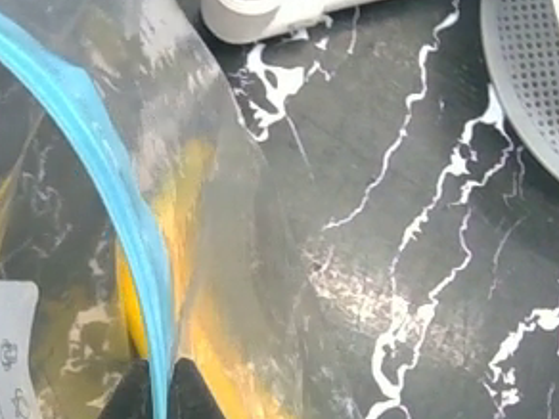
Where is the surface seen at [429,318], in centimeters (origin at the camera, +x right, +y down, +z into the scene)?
(6.6, 5.0, 38.3)

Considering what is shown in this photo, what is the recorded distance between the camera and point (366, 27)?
398 millimetres

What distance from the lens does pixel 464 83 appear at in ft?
1.320

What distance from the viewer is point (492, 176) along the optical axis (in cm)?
39.8

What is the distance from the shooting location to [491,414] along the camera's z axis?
1.250 feet

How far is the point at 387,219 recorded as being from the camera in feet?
1.268

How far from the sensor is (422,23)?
15.87 inches

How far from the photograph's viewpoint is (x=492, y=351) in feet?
1.265

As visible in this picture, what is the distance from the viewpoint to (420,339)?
381mm

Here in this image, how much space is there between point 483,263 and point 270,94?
4.85 inches

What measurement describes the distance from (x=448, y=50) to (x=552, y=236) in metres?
0.098

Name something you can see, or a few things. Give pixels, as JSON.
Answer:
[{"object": "zipper", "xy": [96, 138]}, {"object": "white label", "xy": [0, 358]}]

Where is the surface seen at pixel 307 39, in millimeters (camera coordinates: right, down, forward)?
(11, -78, 393)
